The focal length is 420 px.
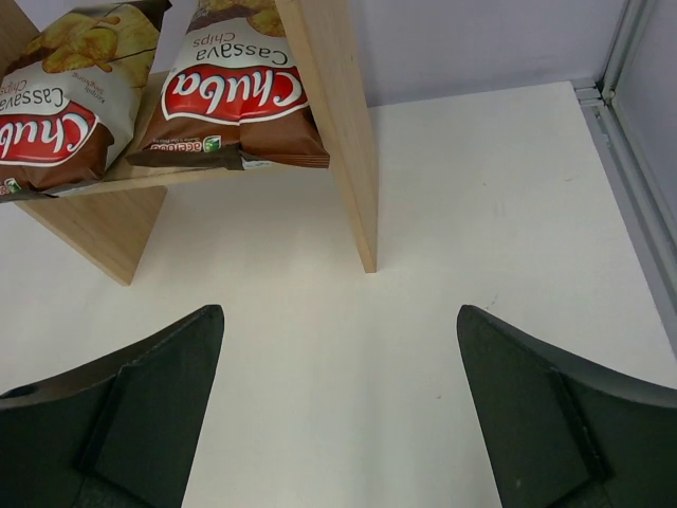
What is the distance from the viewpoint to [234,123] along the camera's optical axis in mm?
366

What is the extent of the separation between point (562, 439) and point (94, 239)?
2.086 ft

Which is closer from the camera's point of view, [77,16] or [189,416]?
[189,416]

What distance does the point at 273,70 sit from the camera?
1.178ft

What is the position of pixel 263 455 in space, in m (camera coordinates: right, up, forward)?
(-0.087, -0.219, 0.457)

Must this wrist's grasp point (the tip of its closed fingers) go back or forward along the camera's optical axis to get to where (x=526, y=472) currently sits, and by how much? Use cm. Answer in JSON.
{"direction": "back", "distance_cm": 5.5}

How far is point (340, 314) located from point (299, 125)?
0.864 feet

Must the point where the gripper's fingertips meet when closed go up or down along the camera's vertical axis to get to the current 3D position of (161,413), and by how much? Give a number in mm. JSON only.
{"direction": "down", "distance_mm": 18}

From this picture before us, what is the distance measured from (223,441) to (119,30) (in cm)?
47.4

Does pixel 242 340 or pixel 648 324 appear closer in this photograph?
pixel 648 324

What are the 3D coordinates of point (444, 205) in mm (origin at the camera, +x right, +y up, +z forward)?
(146, 75, 593)

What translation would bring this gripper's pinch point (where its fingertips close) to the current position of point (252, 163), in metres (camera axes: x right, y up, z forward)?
(-0.081, 0.106, 0.229)

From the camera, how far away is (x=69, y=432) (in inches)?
2.62

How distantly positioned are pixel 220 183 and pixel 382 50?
353 mm

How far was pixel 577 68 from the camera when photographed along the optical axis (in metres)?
0.680

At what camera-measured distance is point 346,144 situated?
16.01 inches

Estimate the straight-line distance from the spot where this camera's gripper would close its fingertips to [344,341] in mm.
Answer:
373

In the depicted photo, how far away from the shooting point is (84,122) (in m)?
0.399

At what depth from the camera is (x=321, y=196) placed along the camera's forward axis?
656mm

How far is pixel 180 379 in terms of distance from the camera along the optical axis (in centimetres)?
11.1

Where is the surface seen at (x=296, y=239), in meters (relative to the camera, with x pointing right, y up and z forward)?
(-0.068, 0.028, 0.618)

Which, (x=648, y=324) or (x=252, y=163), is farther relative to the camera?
(x=648, y=324)

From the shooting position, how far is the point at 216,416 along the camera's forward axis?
49.4cm

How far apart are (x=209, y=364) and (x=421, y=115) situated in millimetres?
662

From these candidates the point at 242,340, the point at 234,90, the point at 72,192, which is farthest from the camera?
the point at 242,340

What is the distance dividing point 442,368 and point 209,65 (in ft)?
1.279

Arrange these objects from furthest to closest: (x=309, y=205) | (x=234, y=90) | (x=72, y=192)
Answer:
1. (x=309, y=205)
2. (x=72, y=192)
3. (x=234, y=90)
